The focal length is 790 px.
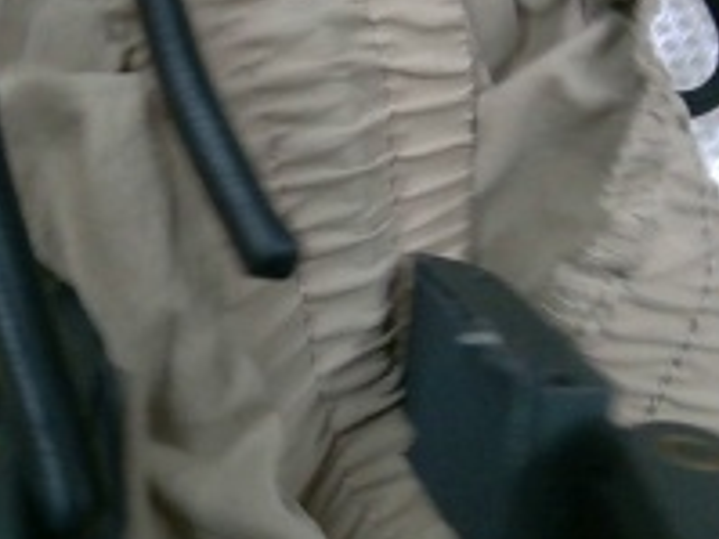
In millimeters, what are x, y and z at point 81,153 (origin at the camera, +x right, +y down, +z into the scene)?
(-31, -13, 83)

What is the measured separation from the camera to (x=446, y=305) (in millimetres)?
90

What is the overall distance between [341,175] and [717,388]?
5.6 cm

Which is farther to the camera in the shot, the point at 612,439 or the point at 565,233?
the point at 565,233

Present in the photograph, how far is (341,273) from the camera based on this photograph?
95 millimetres

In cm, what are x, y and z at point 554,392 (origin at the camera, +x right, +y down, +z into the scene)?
(1.7, 1.1, 7.6)

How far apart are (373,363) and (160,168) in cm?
3.5

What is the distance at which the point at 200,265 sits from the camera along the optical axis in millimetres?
89

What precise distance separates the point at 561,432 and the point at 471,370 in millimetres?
11

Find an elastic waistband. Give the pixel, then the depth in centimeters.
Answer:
(348,70), 9.5 centimeters

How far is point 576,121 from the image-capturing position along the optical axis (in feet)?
0.35

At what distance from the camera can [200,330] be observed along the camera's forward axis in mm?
89

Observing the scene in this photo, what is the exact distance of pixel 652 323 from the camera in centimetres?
10.7

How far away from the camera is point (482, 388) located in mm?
82

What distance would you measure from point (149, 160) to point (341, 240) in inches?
0.97

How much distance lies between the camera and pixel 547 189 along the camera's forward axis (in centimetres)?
10.7
